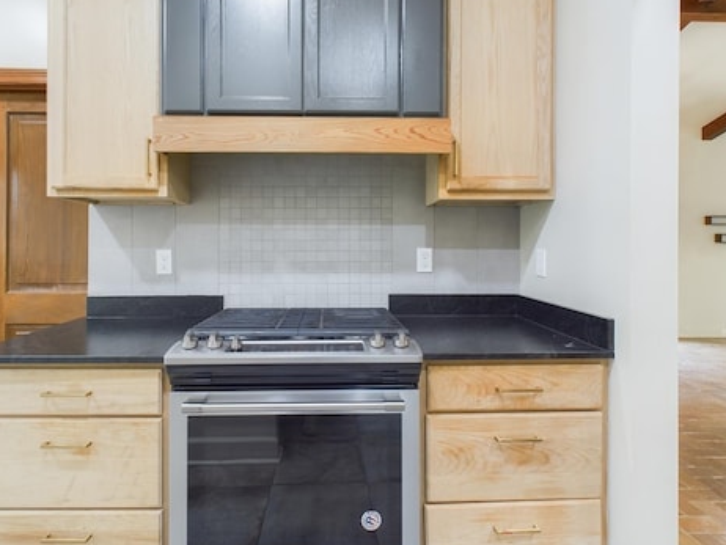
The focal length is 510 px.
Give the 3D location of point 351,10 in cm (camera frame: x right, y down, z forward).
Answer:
(-4, -95, 176)

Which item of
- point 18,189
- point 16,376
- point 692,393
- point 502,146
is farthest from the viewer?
point 692,393

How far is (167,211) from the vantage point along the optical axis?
216cm

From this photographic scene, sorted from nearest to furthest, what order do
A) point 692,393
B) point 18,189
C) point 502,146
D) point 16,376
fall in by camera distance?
point 16,376 → point 502,146 → point 18,189 → point 692,393

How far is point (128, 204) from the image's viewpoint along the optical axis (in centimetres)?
213

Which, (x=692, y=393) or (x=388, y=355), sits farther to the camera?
(x=692, y=393)

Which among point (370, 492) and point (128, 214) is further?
point (128, 214)

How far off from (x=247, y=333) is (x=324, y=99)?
34.2 inches

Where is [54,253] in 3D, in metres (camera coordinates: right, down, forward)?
(-1.68, -0.11, 2.67)

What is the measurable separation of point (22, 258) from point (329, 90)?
6.76 ft

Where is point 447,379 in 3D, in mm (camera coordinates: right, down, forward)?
(257, 327, 1623)

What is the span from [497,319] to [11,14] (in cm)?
294

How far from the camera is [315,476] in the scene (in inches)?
62.0

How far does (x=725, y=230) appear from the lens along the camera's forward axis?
24.0 feet

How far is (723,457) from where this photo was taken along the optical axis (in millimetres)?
3109

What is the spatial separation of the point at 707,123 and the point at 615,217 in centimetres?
715

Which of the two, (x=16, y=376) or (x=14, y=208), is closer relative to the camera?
(x=16, y=376)

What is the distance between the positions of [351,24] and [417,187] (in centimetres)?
76

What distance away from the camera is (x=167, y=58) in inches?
68.0

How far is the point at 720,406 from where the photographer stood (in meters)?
4.09

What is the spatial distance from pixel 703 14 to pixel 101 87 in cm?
491

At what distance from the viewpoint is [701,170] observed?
7246mm

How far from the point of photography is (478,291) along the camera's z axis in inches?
91.1
